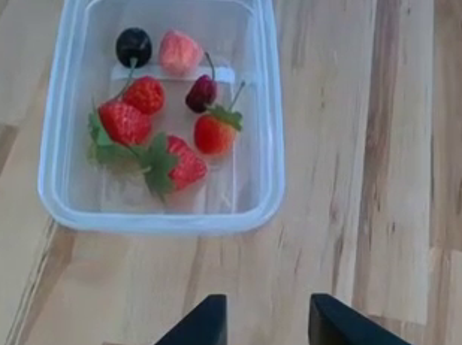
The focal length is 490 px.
- From this vantage point, how far off is the strawberry near x=181, y=51?
1) 31.1 centimeters 2) 64.6 centimeters
- 1
- How wide must the gripper open to fit around the strawberry near x=181, y=51?
1) 1.2 centimeters 2) 0.6 centimeters 3) 0.3 centimeters 4) 2.6 centimeters
- 4
- Estimate how far from the lens the dark round berry near x=135, y=48 is.
1) 80.1 centimeters 2) 31.4 centimeters 3) 50.2 centimeters 4) 19.7 centimeters
- 2
